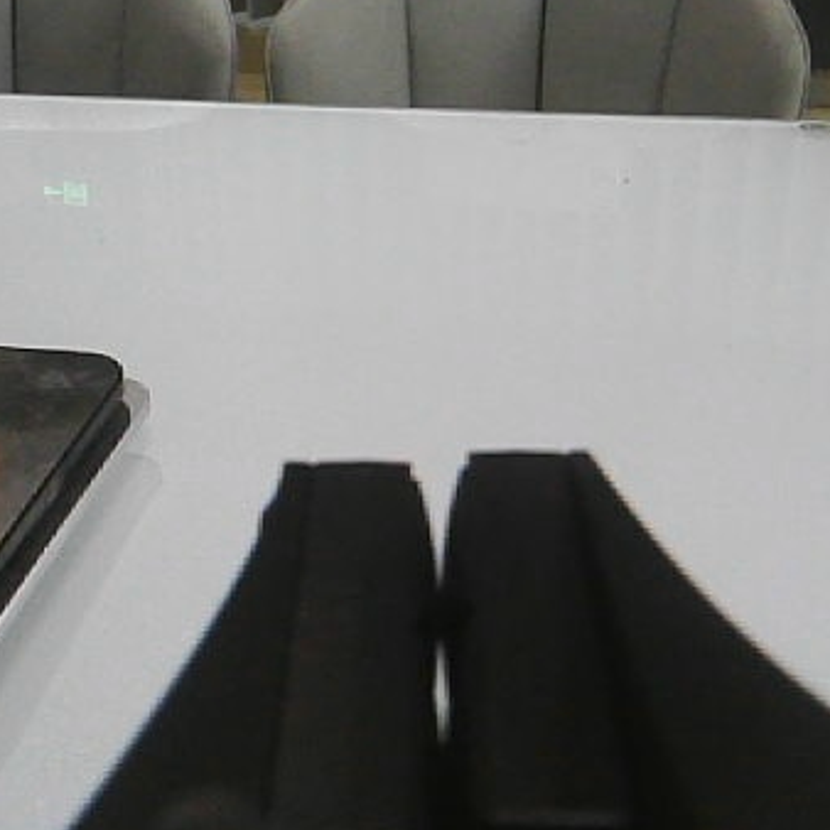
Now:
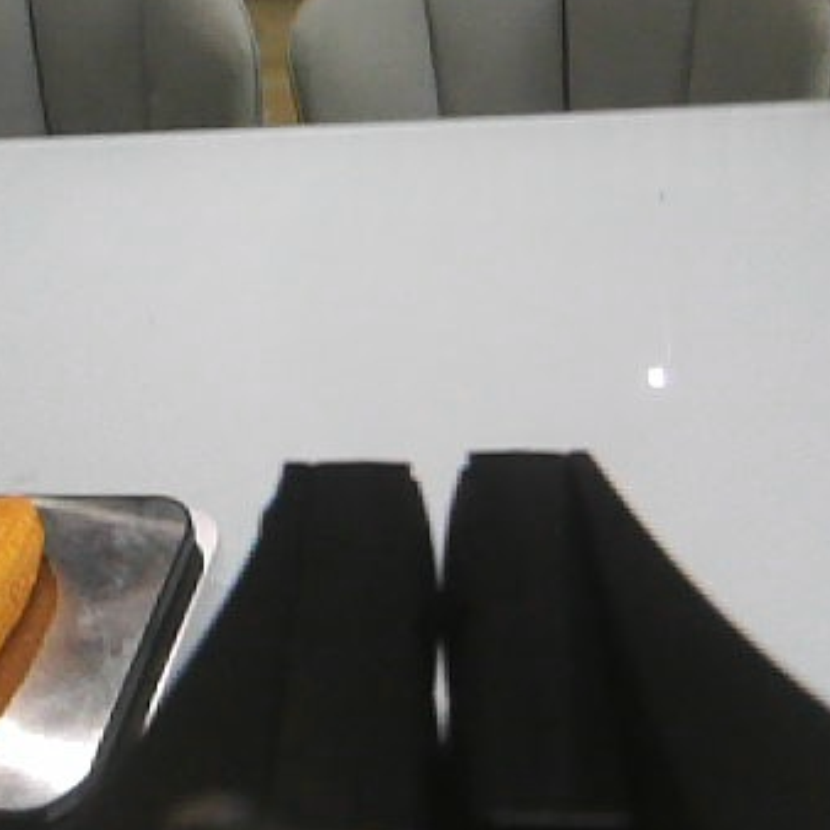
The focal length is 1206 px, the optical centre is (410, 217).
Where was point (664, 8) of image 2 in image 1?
[640, 42]
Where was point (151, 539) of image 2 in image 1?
[78, 385]
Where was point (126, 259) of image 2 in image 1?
[82, 186]
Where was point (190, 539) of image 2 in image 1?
[118, 392]
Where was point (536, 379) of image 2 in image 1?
[488, 310]
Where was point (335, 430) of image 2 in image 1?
[278, 336]
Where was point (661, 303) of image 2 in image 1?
[619, 260]
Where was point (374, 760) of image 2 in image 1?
on the gripper
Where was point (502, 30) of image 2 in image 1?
[479, 52]
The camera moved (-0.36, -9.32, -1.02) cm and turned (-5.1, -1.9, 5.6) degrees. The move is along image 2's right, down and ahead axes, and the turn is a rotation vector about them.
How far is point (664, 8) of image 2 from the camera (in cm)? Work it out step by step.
Match in image 1: (640, 42)
Lens distortion: small
Corrected for the turn = (640, 42) rotated by (5.1, 1.9, -5.6) degrees = (662, -95)
Parallax in y = -95 - 8 = -103 px
Pixels from centre = -95 - 217 = -312 px
Depth = (focal length * move down - pixels from centre * move ahead) / parallax = (1206 * (-9.32) - (-312) * (-1.02)) / (-103) = (-11239.92 - 318.24) / (-103) = -11558.16 / (-103) = 112.2 cm
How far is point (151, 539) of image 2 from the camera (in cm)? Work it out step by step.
Match in image 1: (78, 385)
Lens distortion: small
Corrected for the turn = (78, 385) rotated by (5.1, 1.9, -5.6) degrees = (136, 305)
Parallax in y = 305 - 539 = -234 px
Pixels from centre = 305 - 217 = 88 px
Depth = (focal length * move down - pixels from centre * move ahead) / parallax = (1206 * (-9.32) - 88 * (-1.02)) / (-234) = (-11239.92 - (-89.76)) / (-234) = -11150.16 / (-234) = 47.7 cm
